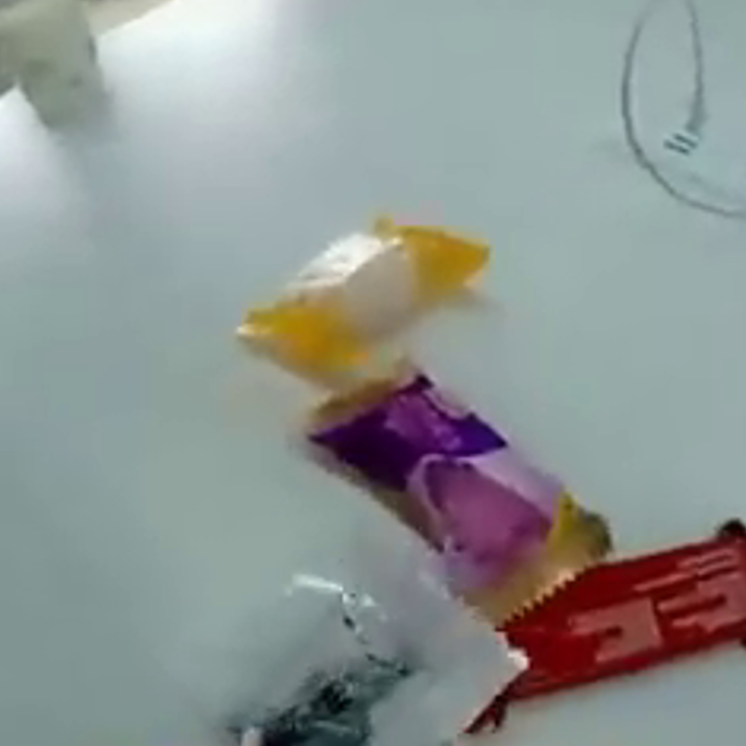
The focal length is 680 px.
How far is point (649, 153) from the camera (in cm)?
26.5
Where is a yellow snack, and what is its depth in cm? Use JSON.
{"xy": [382, 277], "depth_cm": 20.6}
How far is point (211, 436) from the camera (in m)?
0.21
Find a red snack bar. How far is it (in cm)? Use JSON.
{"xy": [642, 611], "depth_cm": 14.5}
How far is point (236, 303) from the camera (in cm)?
24.3
